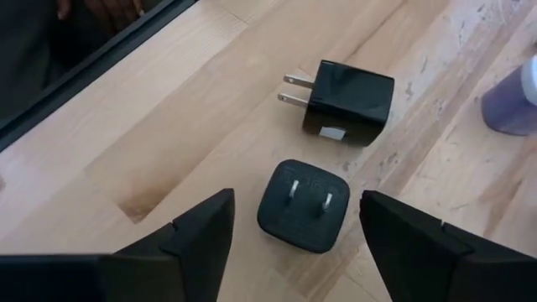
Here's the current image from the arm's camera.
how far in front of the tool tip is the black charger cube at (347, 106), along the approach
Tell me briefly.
I'd say 3.2cm.
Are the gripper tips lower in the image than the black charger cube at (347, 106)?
Yes.
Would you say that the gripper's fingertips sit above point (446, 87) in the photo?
No.
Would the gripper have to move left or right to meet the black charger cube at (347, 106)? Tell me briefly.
From what I can see, right.
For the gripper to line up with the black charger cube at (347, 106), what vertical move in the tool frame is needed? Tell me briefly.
Offset is 3.2cm up.
